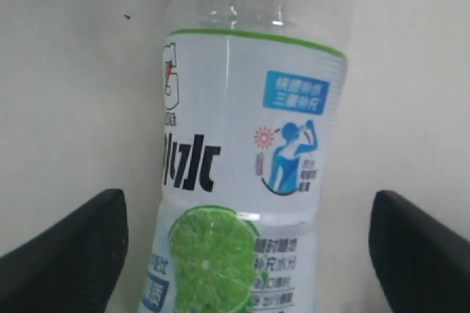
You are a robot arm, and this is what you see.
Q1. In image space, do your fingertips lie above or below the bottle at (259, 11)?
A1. below

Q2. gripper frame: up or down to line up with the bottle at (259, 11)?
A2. up

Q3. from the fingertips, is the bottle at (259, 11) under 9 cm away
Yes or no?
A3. yes

